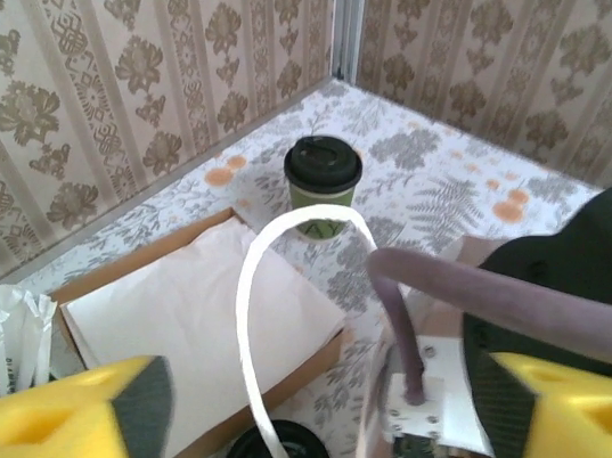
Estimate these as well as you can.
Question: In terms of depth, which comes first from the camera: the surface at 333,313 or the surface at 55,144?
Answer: surface at 333,313

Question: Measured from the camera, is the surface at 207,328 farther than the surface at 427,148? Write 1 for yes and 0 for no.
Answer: 0

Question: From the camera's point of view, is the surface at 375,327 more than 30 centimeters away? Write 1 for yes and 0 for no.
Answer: 1

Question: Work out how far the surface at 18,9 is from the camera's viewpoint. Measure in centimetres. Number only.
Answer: 41.4

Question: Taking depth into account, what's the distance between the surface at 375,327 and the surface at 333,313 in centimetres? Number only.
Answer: 8.2

